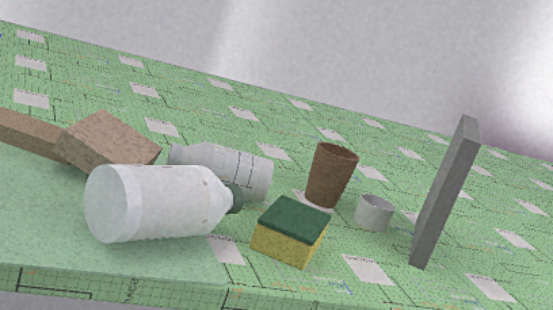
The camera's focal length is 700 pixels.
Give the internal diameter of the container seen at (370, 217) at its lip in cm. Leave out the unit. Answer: 4.4
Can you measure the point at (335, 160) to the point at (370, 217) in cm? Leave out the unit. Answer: 8.2
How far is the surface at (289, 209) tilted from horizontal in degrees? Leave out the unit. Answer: 0
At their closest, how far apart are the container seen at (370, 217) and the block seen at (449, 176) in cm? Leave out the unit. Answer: 3.5
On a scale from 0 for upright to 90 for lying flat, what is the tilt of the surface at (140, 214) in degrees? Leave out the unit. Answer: 11
